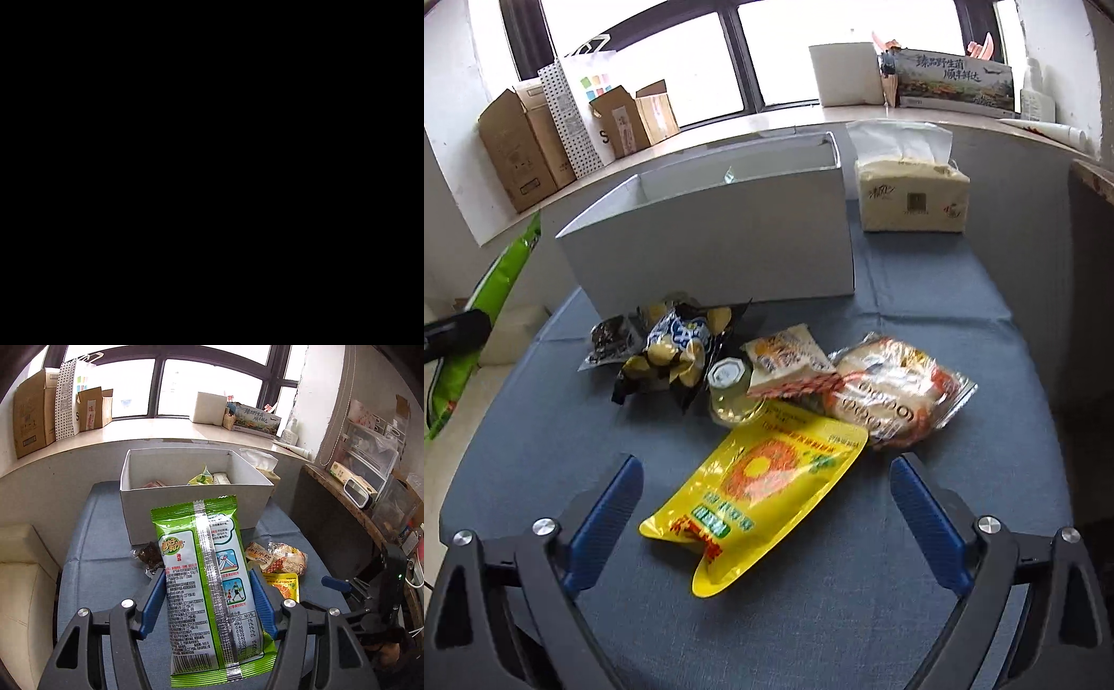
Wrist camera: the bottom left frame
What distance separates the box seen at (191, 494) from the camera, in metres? ~0.252 metres
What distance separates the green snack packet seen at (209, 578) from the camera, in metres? ~0.105 metres
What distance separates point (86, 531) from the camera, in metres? ~0.281 metres
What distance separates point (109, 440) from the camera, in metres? ~0.358 metres
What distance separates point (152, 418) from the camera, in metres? ~0.726 metres
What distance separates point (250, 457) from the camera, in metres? ~0.442 metres
